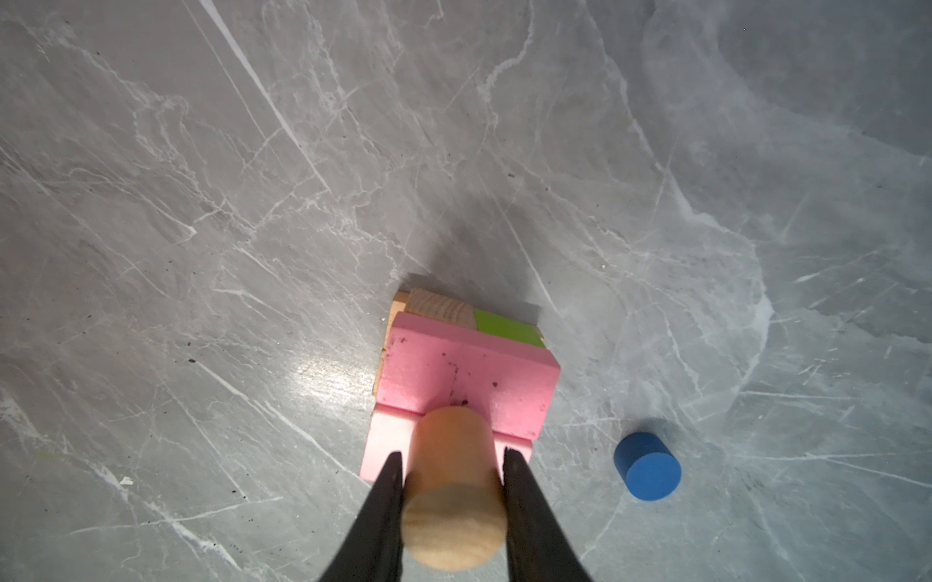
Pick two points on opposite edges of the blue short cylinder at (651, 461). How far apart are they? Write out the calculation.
Physical size ~ 2.9 cm
Edge pixels: (625, 483), (668, 449)
Size in the image = sqrt((668 - 625)**2 + (483 - 449)**2) = 55 px
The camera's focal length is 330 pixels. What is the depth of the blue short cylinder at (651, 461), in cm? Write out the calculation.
Depth = focal length * physical size / size in the image = 330 * 2.9 / 55 = 17.4 cm
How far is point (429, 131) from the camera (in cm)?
15.0
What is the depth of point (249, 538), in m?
0.204
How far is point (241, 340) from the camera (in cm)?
17.3
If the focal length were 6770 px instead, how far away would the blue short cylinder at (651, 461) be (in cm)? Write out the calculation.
Depth = focal length * physical size / size in the image = 6770 * 2.9 / 55 = 357.0 cm
